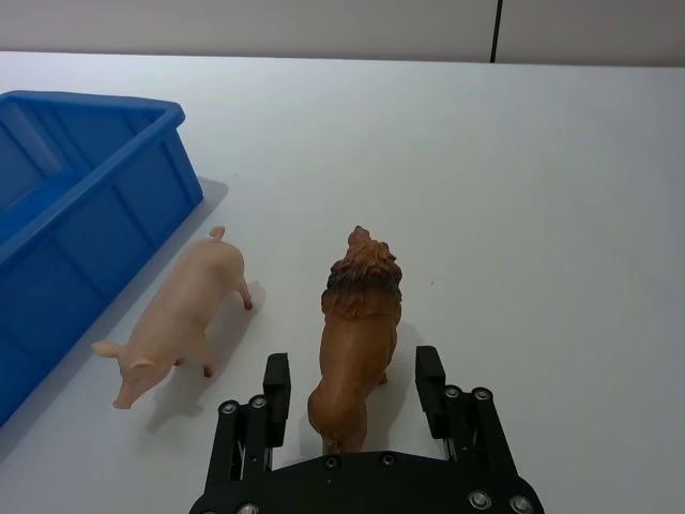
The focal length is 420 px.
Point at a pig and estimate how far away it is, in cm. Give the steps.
Pixel: (167, 336)
Edge pixels: (117, 395), (243, 266)
Span in pixels = √((243 - 117)² + (395 - 266)²) = 180 px
Actual span ≈ 8.4 cm
Depth = focal length × actual span / span in pixels = 420 × 8.4 / 180 = 19.6 cm
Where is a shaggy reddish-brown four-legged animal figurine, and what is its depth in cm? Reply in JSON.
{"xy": [362, 297], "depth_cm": 16.5}
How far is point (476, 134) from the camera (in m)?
0.332
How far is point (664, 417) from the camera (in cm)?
17.9
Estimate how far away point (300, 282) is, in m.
0.258
